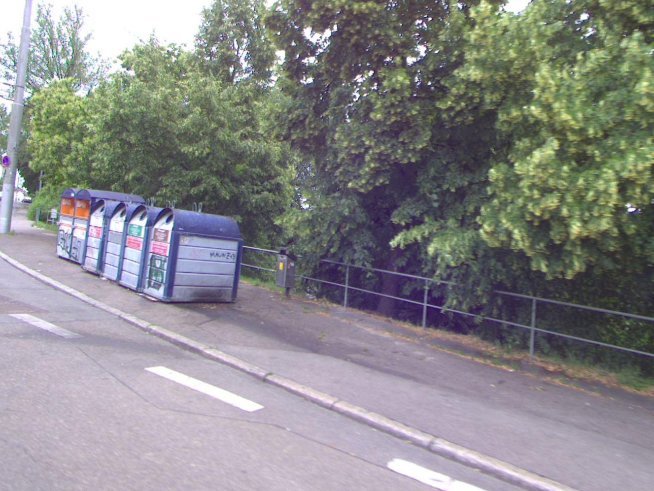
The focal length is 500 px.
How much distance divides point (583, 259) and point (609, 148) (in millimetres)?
1321

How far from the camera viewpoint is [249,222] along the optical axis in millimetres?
19097

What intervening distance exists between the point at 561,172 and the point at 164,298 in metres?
6.86

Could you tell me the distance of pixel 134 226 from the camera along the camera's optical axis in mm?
10399

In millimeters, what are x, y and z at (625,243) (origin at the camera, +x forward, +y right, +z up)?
(6349, 3880, 28)

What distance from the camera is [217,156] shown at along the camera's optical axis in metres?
15.0

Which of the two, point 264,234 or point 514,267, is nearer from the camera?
point 514,267

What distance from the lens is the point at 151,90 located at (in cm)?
1570

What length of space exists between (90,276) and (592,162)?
1043 cm

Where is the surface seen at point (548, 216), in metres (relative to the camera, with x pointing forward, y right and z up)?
(5.97, 2.69, 0.35)

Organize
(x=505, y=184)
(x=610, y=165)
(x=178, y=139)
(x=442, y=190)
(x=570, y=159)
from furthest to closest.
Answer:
1. (x=178, y=139)
2. (x=442, y=190)
3. (x=505, y=184)
4. (x=570, y=159)
5. (x=610, y=165)

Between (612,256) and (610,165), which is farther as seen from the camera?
(612,256)

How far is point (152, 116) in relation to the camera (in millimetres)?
14511

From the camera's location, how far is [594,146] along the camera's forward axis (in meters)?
6.14

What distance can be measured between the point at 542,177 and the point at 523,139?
3.90 feet

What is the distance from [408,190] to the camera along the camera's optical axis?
9.67 meters

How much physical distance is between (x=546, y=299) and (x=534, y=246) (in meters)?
2.64

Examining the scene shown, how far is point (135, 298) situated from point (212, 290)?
1387 millimetres

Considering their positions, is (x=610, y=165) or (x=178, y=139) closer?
(x=610, y=165)

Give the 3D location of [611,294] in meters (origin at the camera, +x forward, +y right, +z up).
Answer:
(7.74, 4.50, -0.75)

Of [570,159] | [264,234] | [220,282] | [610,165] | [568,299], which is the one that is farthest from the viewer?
[264,234]

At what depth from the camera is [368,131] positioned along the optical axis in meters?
8.84

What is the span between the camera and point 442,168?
350 inches
